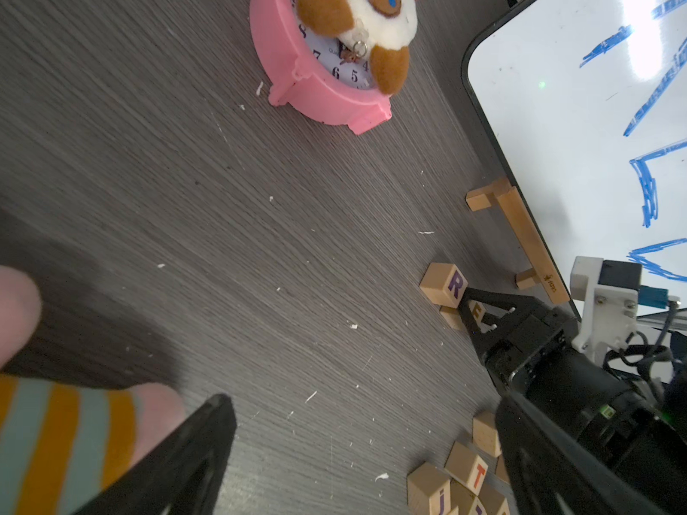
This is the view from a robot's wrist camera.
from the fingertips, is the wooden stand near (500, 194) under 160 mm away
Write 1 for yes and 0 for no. 0
